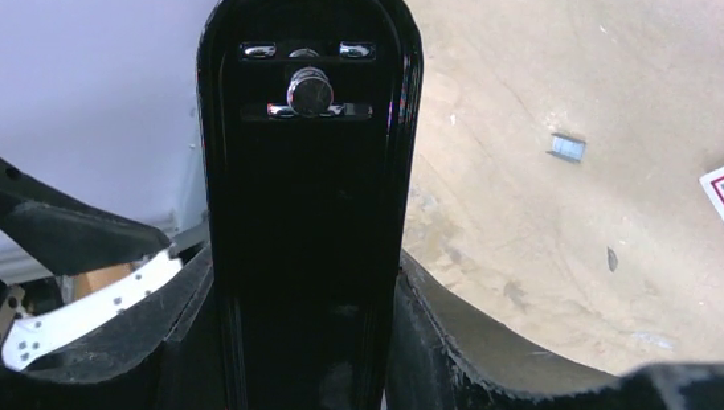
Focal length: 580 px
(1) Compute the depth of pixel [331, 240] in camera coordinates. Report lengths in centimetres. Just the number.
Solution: 10.6
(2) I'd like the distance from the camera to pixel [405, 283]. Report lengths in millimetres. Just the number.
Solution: 112
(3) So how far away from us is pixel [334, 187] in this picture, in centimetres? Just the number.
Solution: 10.0
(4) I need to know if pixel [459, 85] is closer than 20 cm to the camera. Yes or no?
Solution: no
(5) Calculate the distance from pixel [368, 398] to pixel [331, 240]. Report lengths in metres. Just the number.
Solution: 0.043
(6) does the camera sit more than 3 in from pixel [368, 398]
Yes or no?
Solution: yes
